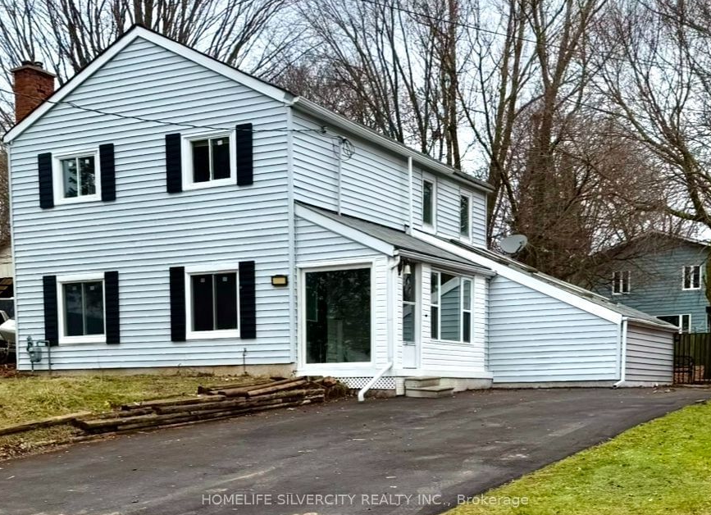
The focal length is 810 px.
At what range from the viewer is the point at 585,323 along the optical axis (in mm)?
17408

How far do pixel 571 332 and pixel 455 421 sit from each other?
708 cm

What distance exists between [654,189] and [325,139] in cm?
781

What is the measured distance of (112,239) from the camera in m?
17.4

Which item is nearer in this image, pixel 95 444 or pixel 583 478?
pixel 583 478

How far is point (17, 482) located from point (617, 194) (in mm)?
16763

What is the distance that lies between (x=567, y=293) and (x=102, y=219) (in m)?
10.3

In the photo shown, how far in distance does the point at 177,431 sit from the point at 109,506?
14.1 ft

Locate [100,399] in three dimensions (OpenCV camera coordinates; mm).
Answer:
(-3859, 2153, 12307)

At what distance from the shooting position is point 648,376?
1872cm

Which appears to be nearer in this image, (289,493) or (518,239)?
(289,493)

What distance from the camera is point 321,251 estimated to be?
1542 centimetres

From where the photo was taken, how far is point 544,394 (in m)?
15.2

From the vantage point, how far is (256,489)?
728 cm

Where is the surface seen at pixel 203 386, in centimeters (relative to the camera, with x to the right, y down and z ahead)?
(-250, 213, 1337)

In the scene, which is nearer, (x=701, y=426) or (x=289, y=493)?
(x=289, y=493)

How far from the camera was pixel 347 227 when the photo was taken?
15.1 metres

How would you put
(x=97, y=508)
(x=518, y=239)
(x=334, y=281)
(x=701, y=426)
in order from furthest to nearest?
(x=518, y=239)
(x=334, y=281)
(x=701, y=426)
(x=97, y=508)

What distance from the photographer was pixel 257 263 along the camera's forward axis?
15898 millimetres

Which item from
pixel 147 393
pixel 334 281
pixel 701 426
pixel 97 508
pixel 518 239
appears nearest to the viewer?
pixel 97 508

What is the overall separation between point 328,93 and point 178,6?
6.64 meters

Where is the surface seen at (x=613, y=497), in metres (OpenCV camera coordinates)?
(2.03, 1.89, 6.36)

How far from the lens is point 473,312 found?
713 inches
